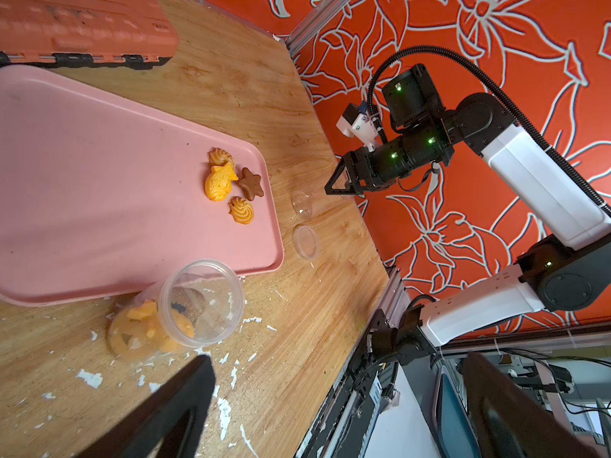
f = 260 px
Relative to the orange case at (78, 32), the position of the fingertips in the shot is lower.
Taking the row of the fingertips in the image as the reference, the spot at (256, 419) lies below it.
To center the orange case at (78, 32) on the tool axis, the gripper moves 25.7 cm left and 13.0 cm up.
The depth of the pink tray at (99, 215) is 26.4 cm.
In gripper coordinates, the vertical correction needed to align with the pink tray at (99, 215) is 2.6 cm down.
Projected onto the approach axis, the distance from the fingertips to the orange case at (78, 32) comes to 24.5 cm.
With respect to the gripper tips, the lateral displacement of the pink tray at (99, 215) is 24.5 cm left.
